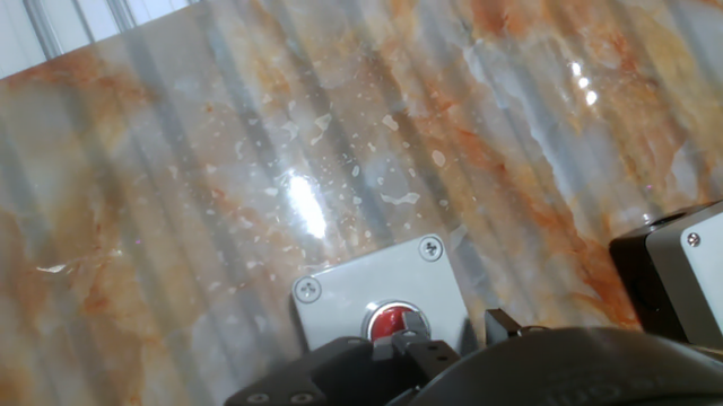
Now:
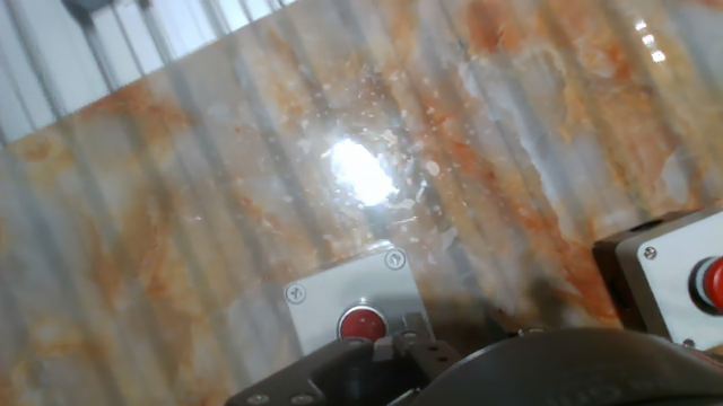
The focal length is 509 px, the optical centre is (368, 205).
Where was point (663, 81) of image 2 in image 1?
[667, 74]
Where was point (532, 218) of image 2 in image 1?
[546, 214]
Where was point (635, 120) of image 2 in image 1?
[643, 112]
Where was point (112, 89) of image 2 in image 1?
[50, 56]
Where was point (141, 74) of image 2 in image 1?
[91, 41]
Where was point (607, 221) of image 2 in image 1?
[622, 218]
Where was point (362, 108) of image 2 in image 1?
[358, 90]
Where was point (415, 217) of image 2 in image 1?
[420, 212]
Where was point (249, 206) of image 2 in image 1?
[222, 200]
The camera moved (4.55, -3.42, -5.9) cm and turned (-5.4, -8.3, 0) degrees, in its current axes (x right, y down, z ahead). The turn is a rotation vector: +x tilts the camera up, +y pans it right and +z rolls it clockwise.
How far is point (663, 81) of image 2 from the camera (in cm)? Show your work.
In image 1: (667, 74)
Lens distortion: small
Corrected for the turn = (667, 74) rotated by (5.4, 8.3, 0) degrees = (788, 4)
Disparity in x = 788 − 663 = 125 px
Pixels from centre = 788 − 368 = 420 px
Depth = (focal length × move right − pixels from centre × move ahead) ÷ disparity = (509 × 4.55 − 420 × (-5.9)) ÷ 125 = (2315.95 − (-2478)) ÷ 125 = 4793.95 ÷ 125 = 38.4 cm
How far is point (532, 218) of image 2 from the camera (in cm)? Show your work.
In image 1: (546, 214)
Lens distortion: small
Corrected for the turn = (546, 214) rotated by (5.4, 8.3, 0) degrees = (635, 165)
Disparity in x = 635 − 532 = 103 px
Pixels from centre = 635 − 368 = 267 px
Depth = (focal length × move right − pixels from centre × move ahead) ÷ disparity = (509 × 4.55 − 267 × (-5.9)) ÷ 103 = (2315.95 − (-1575.3)) ÷ 103 = 3891.25 ÷ 103 = 37.8 cm
